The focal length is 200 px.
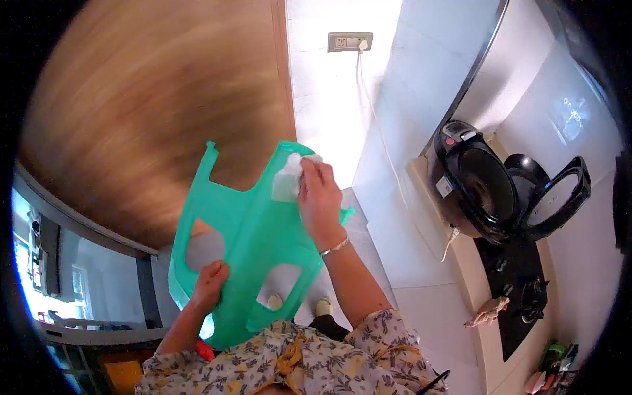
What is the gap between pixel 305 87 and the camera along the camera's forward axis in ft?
2.055

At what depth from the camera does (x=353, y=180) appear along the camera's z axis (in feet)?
4.648

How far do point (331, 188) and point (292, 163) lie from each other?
0.073 metres

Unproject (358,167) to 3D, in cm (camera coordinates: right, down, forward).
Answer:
(23.5, -22.6, 125.2)

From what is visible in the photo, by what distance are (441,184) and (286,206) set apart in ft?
1.290

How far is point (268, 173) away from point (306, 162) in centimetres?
7.5

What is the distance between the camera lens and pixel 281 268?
1095mm

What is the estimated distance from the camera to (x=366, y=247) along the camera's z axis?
1.336 m

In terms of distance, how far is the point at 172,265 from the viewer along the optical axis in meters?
0.422

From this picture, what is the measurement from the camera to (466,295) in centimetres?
44.8

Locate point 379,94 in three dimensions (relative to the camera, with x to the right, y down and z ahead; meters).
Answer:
(0.234, -0.440, 0.707)

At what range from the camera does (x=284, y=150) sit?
1.122ft

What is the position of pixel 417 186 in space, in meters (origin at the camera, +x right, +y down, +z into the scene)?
(0.324, -0.056, 0.626)

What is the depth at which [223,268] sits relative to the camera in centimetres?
31.8

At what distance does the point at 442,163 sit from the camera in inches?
17.44
